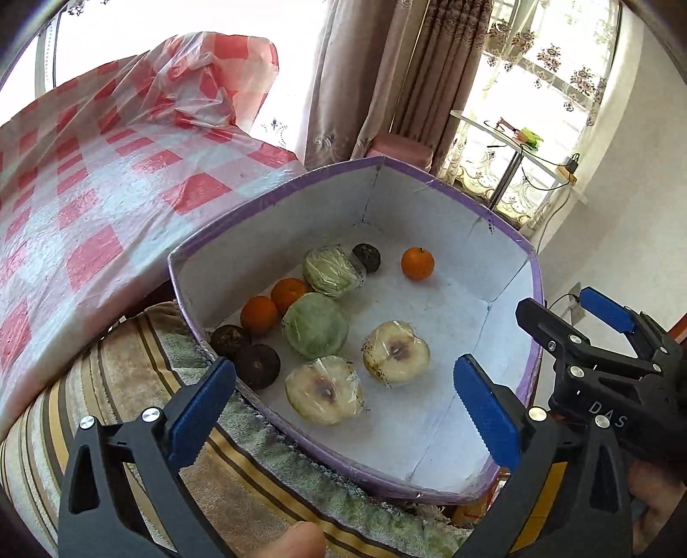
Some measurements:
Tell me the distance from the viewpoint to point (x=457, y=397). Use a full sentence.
The distance between the lens and point (x=457, y=397) is 24.9 centimeters.
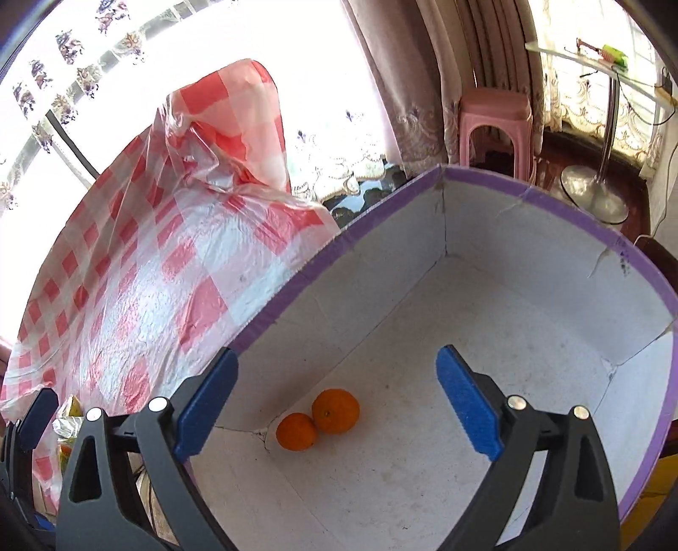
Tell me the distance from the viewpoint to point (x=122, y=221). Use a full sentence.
The distance between the lens and point (x=122, y=221) is 44.9 centimeters.
